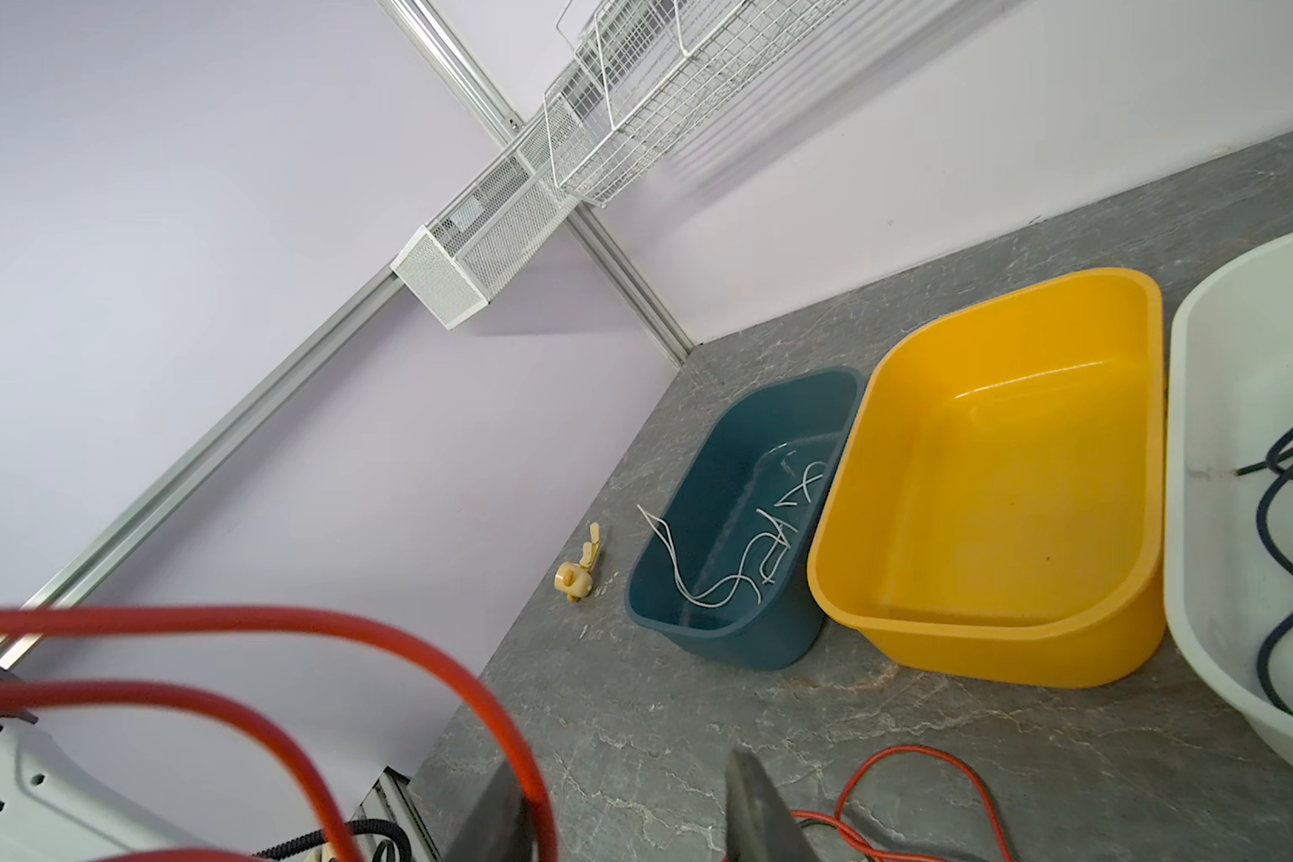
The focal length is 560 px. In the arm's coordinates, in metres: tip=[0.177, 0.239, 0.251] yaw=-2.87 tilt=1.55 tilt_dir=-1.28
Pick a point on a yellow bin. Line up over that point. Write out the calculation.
Yellow bin: at (984, 556)
Spot straight below the gripper: below the image
Gap right in the image: about 0.084 m
Gap up in the image: about 0.214 m
Image right, in the arm's axes = (cos(yaw), sin(yaw)) = (cos(-2.87), sin(-2.87)) = (-0.963, -0.268)
Image up, in the arm's axes = (-sin(yaw), cos(yaw)) = (0.268, -0.963)
Move = gap right * image right + gap up * image up = 0.084 * (-0.963, -0.268) + 0.214 * (0.268, -0.963) = (-0.024, -0.229) m
Goal = tip + move = (0.177, 0.239) + (-0.024, -0.229) = (0.153, 0.010) m
Distance to move = sqrt((-0.024)^2 + (-0.229)^2) = 0.230 m
Lined up to begin with (within 0.02 m)? 0.230 >= 0.02, so no
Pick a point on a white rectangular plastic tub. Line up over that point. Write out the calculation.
White rectangular plastic tub: at (1286, 316)
Spot straight below the gripper: below the image
Gap right in the image: about 0.258 m
Gap up in the image: about 0.217 m
Image right, in the arm's axes = (cos(yaw), sin(yaw)) = (cos(-2.87), sin(-2.87)) = (-0.963, -0.268)
Image up, in the arm's axes = (-sin(yaw), cos(yaw)) = (0.268, -0.963)
Move = gap right * image right + gap up * image up = 0.258 * (-0.963, -0.268) + 0.217 * (0.268, -0.963) = (-0.190, -0.278) m
Goal = tip + move = (0.177, 0.239) + (-0.190, -0.278) = (-0.013, -0.039) m
Distance to move = sqrt((-0.190)^2 + (-0.278)^2) = 0.337 m
Lined up to begin with (within 0.02 m)? 0.337 >= 0.02, so no
